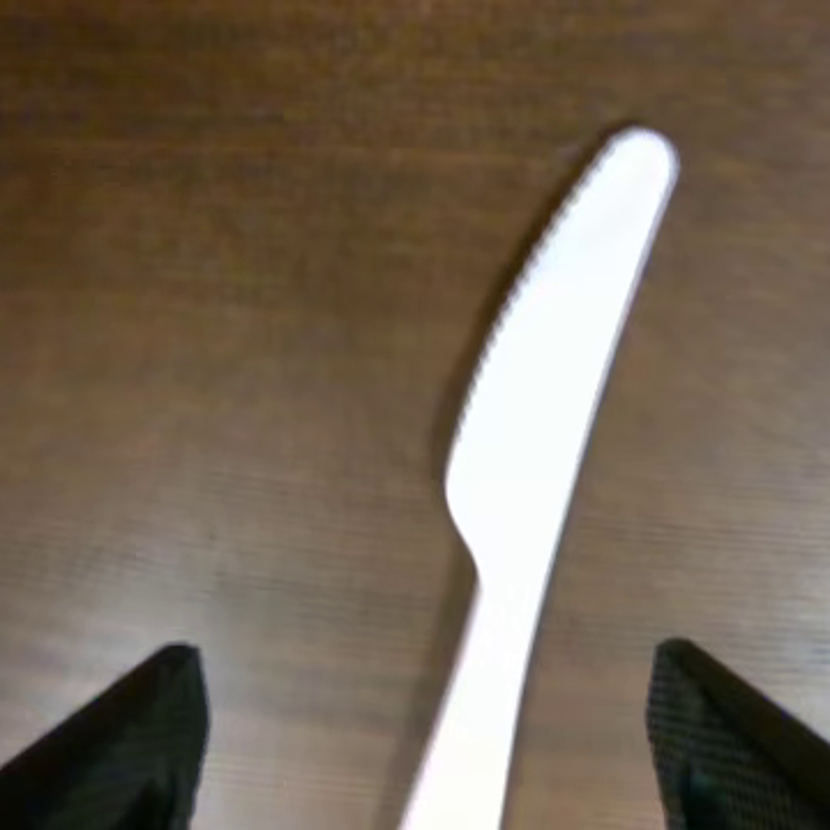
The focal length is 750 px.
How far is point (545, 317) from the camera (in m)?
0.129
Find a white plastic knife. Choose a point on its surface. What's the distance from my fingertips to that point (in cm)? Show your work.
Where the fingertips would meet: at (425, 682), depth ≈ 9.5 cm
White plastic knife: at (556, 333), depth ≈ 12.9 cm
Forward = object depth - fingertip depth = 12.9 - 9.5 = 3.4 cm
Right of the fingertips ≈ 2.2 cm
Down from the fingertips ≈ -4.8 cm
Distance = sqrt(forward^2 + right^2 + down^2) = sqrt(3.4^2 + 2.2^2 + (-4.8)^2) = 6.3 cm
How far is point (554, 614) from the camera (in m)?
0.149
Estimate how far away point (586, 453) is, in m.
0.138
